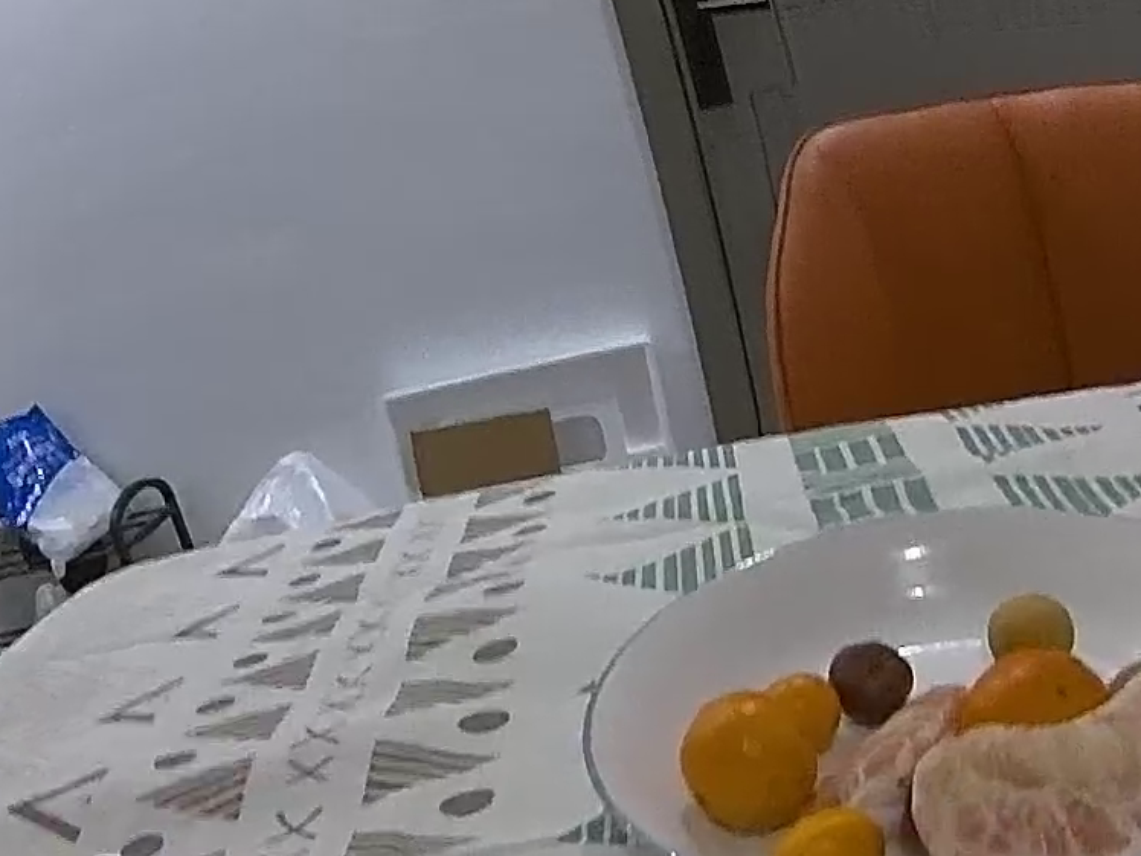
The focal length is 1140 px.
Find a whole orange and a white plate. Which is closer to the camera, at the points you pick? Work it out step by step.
Whole orange: at (745, 757), depth ≈ 29.4 cm
White plate: at (914, 585), depth ≈ 37.1 cm
Compare the depths: 29.4 < 37.1
Closer to the camera: whole orange
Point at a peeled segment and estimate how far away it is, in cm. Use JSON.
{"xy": [1083, 798], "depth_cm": 24.2}
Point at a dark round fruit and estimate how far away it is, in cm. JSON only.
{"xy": [871, 681], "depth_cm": 33.0}
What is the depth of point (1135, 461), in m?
0.453
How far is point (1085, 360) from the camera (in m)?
0.791
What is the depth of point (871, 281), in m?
0.767
